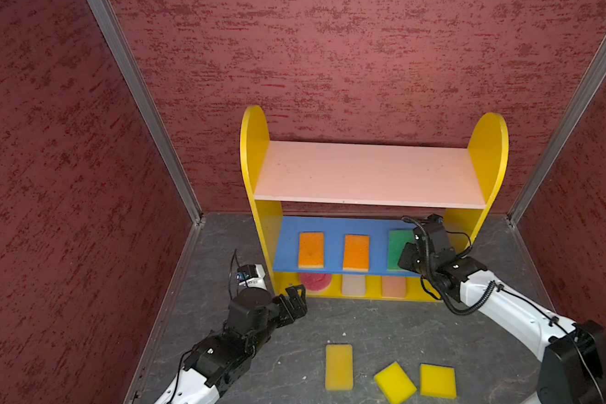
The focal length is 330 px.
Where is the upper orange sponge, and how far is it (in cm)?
(311, 245), 93.9 cm
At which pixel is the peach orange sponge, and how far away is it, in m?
(391, 286), 1.001 m
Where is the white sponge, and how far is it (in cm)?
(353, 285), 99.6 cm
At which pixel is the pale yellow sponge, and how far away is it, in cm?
(339, 360), 87.9 cm
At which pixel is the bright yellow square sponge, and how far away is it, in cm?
(435, 381), 84.8 cm
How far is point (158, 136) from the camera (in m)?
0.996
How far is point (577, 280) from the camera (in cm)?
95.3
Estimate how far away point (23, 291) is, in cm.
58.6
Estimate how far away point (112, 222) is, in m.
0.817
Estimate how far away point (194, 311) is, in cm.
98.0
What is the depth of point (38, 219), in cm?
61.8
